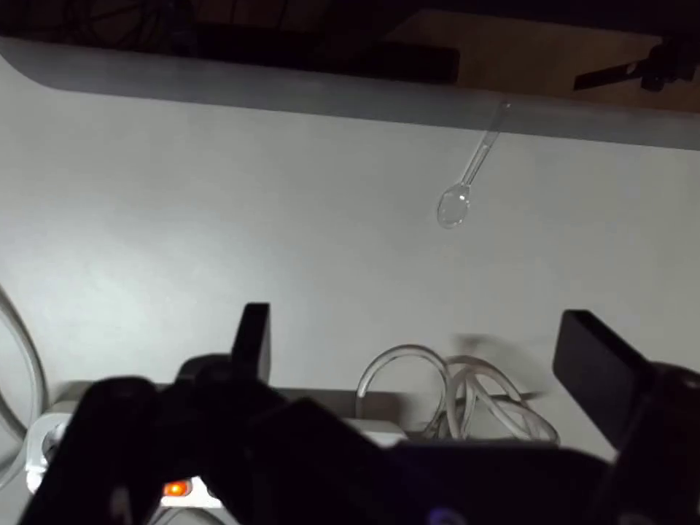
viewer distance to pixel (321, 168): 44.0 cm.
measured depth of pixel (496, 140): 46.9 cm.
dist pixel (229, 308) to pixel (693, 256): 45.0 cm.
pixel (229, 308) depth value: 45.3 cm.
